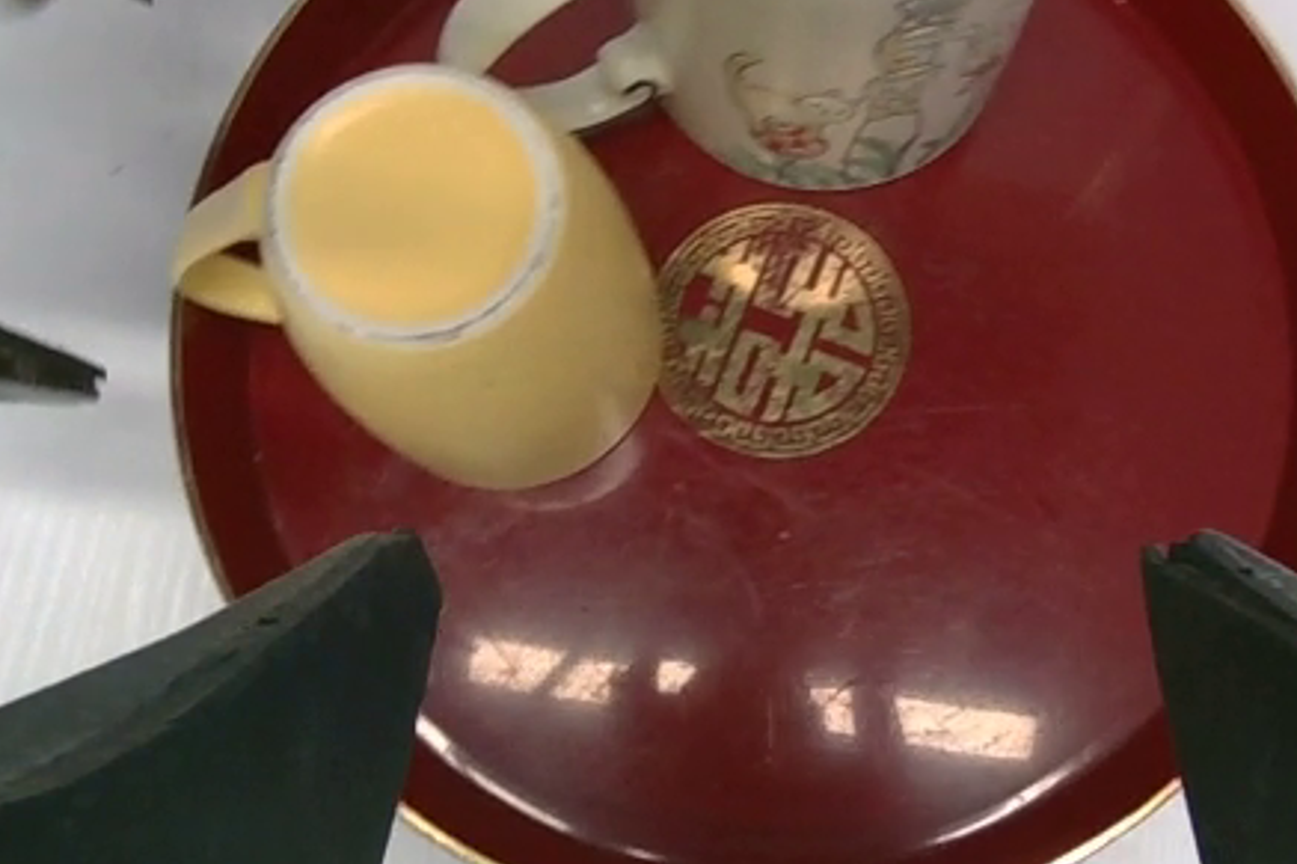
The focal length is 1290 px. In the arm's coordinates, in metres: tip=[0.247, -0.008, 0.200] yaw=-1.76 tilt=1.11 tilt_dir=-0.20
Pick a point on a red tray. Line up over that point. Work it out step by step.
Red tray: pixel (790, 725)
Going straight down, the gripper lands at: (780, 638)
Gap right in the image ≈ 0.003 m
Gap up in the image ≈ -0.022 m
Image right, in the arm's axes = (cos(yaw), sin(yaw)) = (cos(-1.76), sin(-1.76)) = (-0.188, -0.982)
Image up, in the arm's axes = (-sin(yaw), cos(yaw)) = (0.982, -0.188)
Move = gap right × image right + gap up × image up = 0.003 × (-0.188, -0.982) + (-0.022) × (0.982, -0.188) = (-0.022, 0.001) m
Target = tip + move = (0.247, -0.008) + (-0.022, 0.001) = (0.225, -0.007) m
Length of the move = √((-0.022)² + 0.001²) = 0.022 m
Lined up to begin with (within 0.02 m)? 0.022 ≥ 0.02, so no
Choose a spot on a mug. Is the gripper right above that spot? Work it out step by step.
Mug: pixel (449, 280)
Going straight down, the gripper lands at: (780, 638)
Gap right in the image ≈ -0.061 m
Gap up in the image ≈ 0.060 m
Image right, in the arm's axes = (cos(yaw), sin(yaw)) = (cos(-1.76), sin(-1.76)) = (-0.188, -0.982)
Image up, in the arm's axes = (-sin(yaw), cos(yaw)) = (0.982, -0.188)
Move = gap right × image right + gap up × image up = -0.061 × (-0.188, -0.982) + 0.060 × (0.982, -0.188) = (0.070, 0.049) m
Target = tip + move = (0.247, -0.008) + (0.070, 0.049) = (0.317, 0.041) m
Length of the move = √(0.070² + 0.049²) = 0.085 m
Lined up (within 0.02 m)? 0.085 ≥ 0.02, so no
